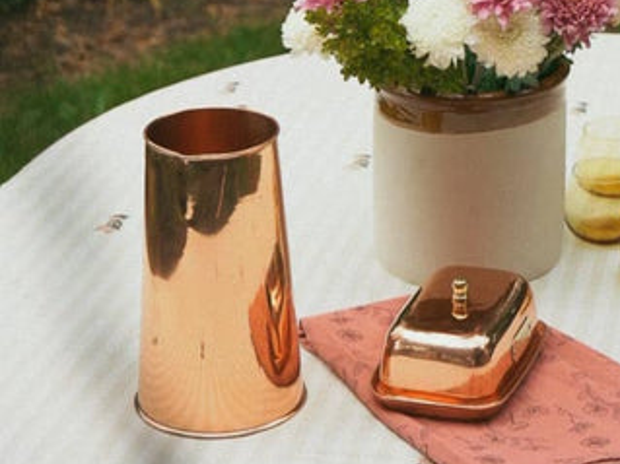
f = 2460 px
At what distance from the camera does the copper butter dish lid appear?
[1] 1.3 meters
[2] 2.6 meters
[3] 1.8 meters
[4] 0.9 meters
3

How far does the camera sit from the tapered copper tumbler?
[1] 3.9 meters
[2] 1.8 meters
2

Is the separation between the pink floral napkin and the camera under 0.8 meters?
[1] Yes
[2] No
2

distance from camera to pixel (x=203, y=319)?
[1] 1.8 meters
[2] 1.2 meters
1

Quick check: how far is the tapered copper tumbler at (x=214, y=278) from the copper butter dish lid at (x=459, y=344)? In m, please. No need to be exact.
0.2 meters

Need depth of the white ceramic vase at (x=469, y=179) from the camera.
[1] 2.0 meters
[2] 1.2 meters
1

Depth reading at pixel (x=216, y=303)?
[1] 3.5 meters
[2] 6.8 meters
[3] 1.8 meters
3

